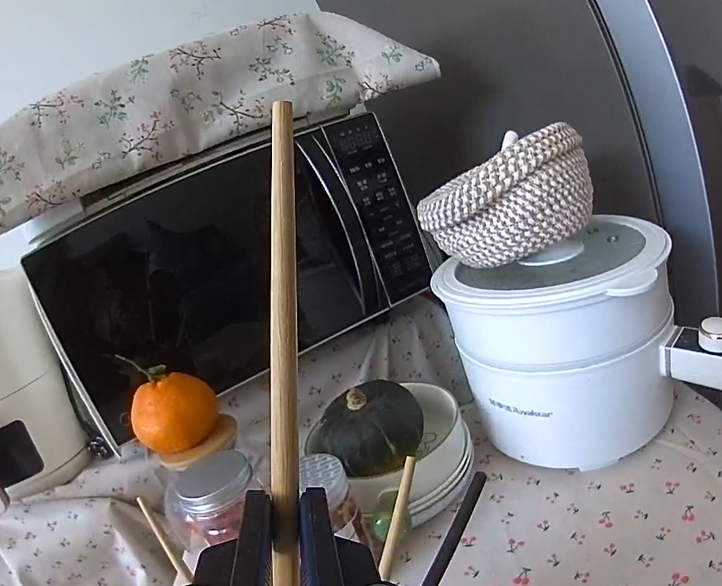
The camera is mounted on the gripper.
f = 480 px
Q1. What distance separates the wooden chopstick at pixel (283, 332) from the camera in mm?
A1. From where the picture was taken, the wooden chopstick at pixel (283, 332) is about 133mm away.

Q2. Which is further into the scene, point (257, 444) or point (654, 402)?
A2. Measured from the camera, the farther of point (257, 444) and point (654, 402) is point (257, 444).

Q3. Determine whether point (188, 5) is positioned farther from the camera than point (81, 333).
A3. Yes

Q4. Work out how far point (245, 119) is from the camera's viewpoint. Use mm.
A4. The estimated depth of point (245, 119) from the camera is 492mm.

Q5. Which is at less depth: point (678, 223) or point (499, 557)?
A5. Between point (678, 223) and point (499, 557), the one more in the foreground is point (499, 557).

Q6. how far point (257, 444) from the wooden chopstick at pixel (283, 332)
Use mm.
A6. A string stretched from point (257, 444) to the wooden chopstick at pixel (283, 332) would measure 463mm.

